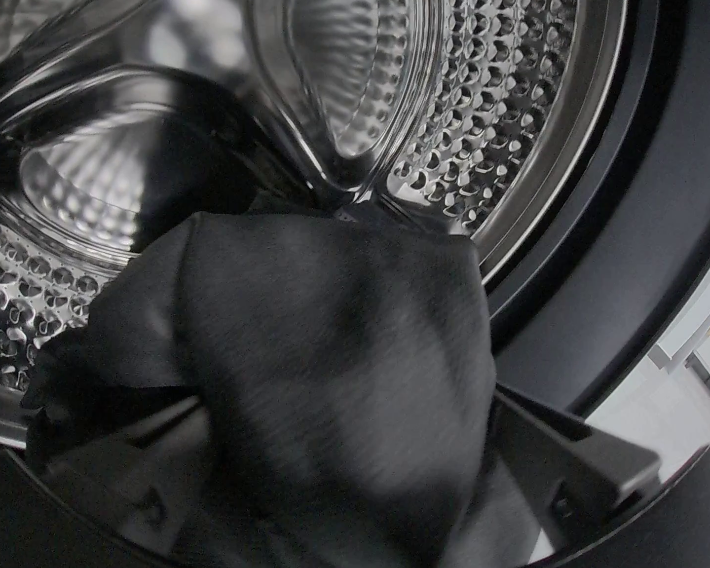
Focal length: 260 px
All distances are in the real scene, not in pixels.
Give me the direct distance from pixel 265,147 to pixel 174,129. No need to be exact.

Roughly 86 mm in a straight line.

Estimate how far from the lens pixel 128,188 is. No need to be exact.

187 mm or so.

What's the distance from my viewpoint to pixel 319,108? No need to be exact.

That's 214 mm.

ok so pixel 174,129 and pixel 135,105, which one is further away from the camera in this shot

Pixel 174,129 is deeper.

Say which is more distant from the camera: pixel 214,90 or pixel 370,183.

The more distant is pixel 370,183.

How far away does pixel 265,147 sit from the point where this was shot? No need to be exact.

Estimated at 219 mm.

